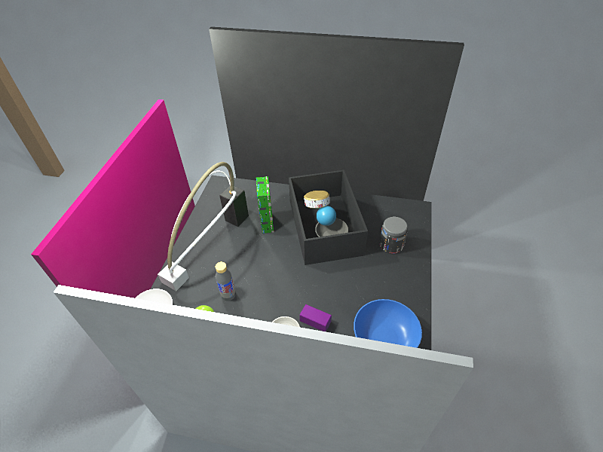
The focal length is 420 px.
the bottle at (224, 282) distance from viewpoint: 4 feet
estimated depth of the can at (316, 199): 4 feet
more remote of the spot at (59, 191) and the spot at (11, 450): The spot at (59, 191)
